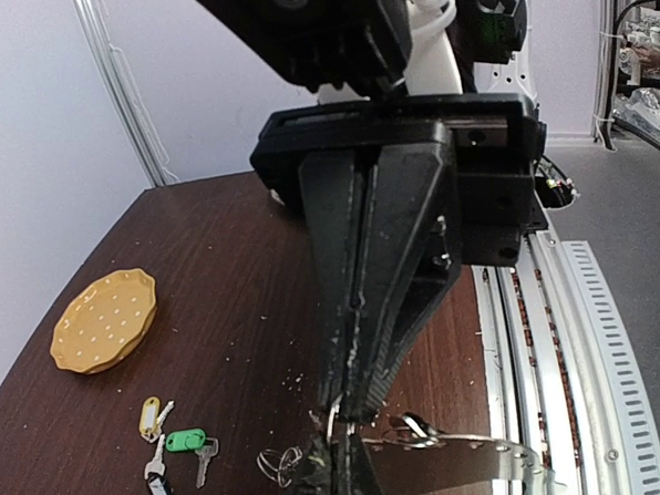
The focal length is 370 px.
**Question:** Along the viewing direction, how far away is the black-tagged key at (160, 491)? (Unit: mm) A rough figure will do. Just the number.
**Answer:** 275

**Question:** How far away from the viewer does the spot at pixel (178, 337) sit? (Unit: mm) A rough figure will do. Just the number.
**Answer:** 436

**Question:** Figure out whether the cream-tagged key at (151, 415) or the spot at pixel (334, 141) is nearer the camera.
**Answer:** spot at pixel (334, 141)

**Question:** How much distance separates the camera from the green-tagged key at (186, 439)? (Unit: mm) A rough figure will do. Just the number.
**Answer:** 315

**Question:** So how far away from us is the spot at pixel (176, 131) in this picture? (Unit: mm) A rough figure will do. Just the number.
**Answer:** 795

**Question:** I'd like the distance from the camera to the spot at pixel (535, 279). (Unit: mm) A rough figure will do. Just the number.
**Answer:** 385

